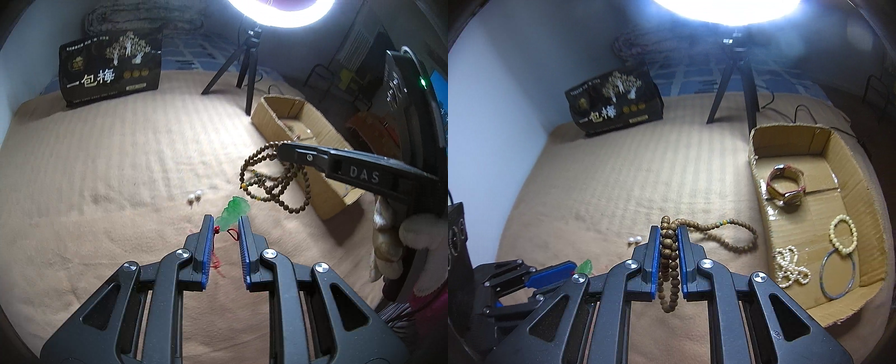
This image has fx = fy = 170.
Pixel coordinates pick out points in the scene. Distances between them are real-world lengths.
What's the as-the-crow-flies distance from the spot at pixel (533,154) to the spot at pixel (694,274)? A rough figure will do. 26 inches
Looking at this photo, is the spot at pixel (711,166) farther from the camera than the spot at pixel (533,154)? no
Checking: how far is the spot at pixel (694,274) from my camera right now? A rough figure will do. 3 inches
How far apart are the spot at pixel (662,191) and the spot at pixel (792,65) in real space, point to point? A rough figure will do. 35 inches
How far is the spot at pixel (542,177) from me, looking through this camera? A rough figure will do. 16 inches
